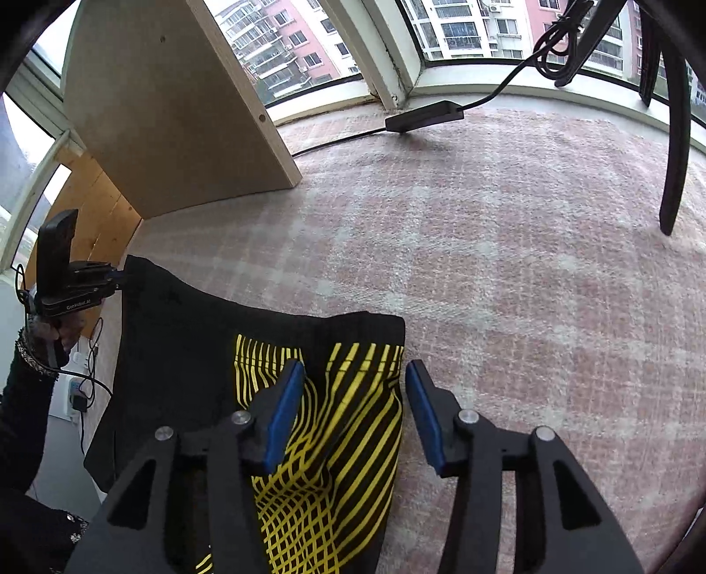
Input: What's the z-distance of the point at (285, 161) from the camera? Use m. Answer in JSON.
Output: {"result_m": 0.209}
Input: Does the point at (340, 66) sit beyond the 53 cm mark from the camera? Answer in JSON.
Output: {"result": false}
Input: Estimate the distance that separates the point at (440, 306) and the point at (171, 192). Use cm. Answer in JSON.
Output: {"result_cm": 39.5}
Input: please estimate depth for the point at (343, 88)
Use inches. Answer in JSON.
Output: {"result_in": 9.8}
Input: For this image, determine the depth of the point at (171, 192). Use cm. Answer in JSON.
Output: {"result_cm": 31.3}
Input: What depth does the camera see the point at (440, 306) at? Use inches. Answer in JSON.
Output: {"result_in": 5.2}
